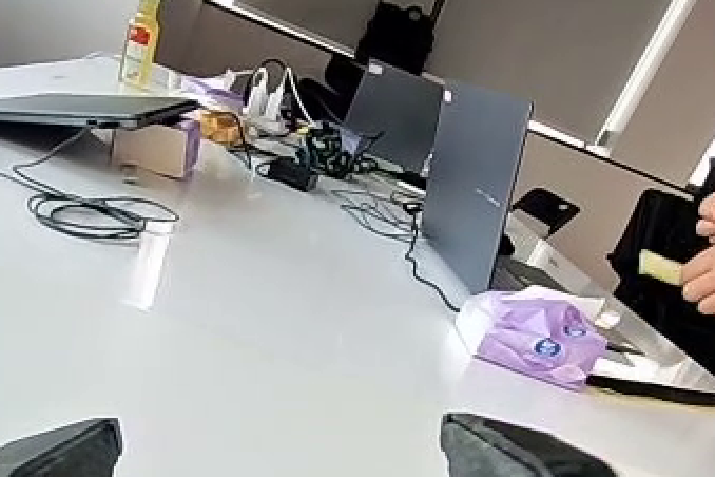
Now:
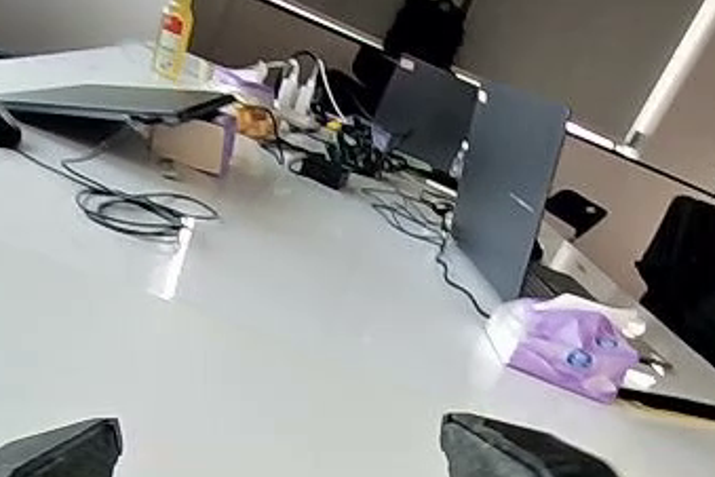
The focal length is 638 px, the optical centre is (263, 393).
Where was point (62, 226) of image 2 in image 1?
[14, 232]
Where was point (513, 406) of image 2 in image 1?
[489, 399]
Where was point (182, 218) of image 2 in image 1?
[141, 221]
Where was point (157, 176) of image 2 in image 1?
[117, 181]
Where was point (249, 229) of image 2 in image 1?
[213, 231]
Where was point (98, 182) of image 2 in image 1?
[52, 187]
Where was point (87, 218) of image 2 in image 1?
[39, 223]
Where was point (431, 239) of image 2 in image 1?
[401, 237]
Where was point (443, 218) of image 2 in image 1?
[414, 217]
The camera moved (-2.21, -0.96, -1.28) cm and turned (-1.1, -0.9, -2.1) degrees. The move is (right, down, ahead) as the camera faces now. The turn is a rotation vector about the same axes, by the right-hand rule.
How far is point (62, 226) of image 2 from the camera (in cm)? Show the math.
Same point in image 1: (14, 232)
Lens distortion: small
Corrected for the turn = (14, 232) rotated by (1.1, 0.9, 2.1) degrees = (30, 211)
Parallax in x = 30 - 62 = -32 px
Pixels from centre = 30 - 263 = -233 px
Depth = (focal length * move right - pixels from centre * move ahead) / parallax = (638 * (-2.21) - (-233) * (-1.28)) / (-32) = (-1409.98 - 298.24) / (-32) = -1708.22 / (-32) = 53.4 cm
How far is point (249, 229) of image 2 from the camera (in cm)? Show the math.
Same point in image 1: (213, 231)
Lens distortion: small
Corrected for the turn = (213, 231) rotated by (1.1, 0.9, 2.1) degrees = (229, 217)
Parallax in x = 229 - 249 = -20 px
Pixels from centre = 229 - 263 = -34 px
Depth = (focal length * move right - pixels from centre * move ahead) / parallax = (638 * (-2.21) - (-34) * (-1.28)) / (-20) = (-1409.98 - 43.52) / (-20) = -1453.5 / (-20) = 72.7 cm
